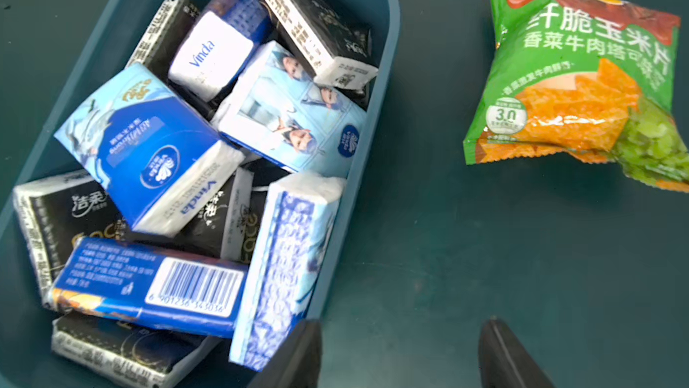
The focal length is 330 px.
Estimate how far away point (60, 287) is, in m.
0.17
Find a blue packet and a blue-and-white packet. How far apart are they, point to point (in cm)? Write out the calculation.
Blue packet: at (153, 287), depth ≈ 16.1 cm
Blue-and-white packet: at (143, 143), depth ≈ 16.2 cm
Difference across the image ≈ 6.5 cm
Depth difference = 16.2 − 16.1 = 0.1 cm
Straight-line distance = √(difference across the image² + depth difference²) = √(6.5² + 0.1²) = 6.5 cm
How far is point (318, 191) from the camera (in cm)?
15.1
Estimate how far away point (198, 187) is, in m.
0.17
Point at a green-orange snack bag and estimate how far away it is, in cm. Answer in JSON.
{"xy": [578, 89], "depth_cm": 17.7}
